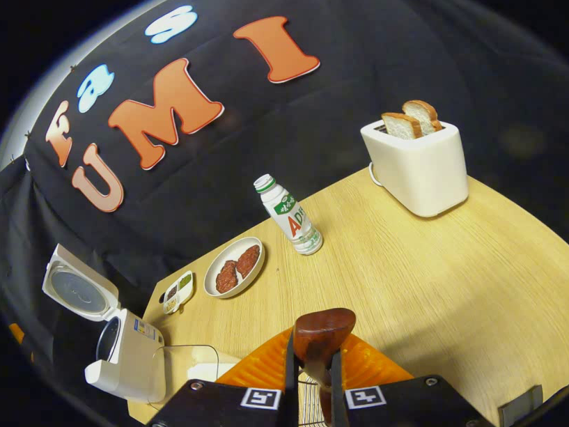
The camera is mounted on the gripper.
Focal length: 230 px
Q1. Let me know the depth of the cream toaster at 420,164. I need it in cm.
A1. 26.3

Q2. Identify whichever of the point at 157,99 and the white bottle at 289,215 lies farther from the camera.
A2. point at 157,99

Q3. Which is at a greater distance from the camera, the glossy reddish-brown wooden spoon at 319,334 or the light wood-grain tabletop at 455,267?
A3. light wood-grain tabletop

Q4. I'd like the distance from the camera to the point at 356,66. I need it in cm.
A4. 47.8

Q5. how far apart the light wood-grain tabletop at 455,267 and the glossy reddish-brown wooden spoon at 319,334
I need it in cm.
A5. 26.0

